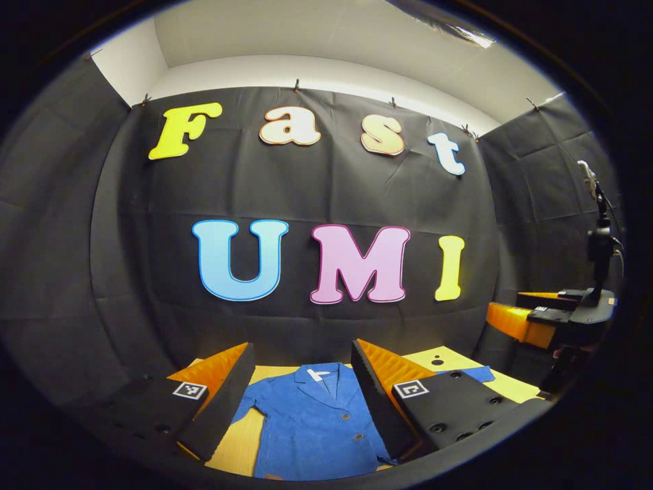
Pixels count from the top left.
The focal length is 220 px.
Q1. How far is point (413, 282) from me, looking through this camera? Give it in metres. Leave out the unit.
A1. 0.783

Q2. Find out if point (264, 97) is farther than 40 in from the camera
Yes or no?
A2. no

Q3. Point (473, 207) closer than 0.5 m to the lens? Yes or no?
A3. no

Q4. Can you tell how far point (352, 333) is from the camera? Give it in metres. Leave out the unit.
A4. 0.754

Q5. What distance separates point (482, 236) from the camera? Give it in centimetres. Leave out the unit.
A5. 85.2

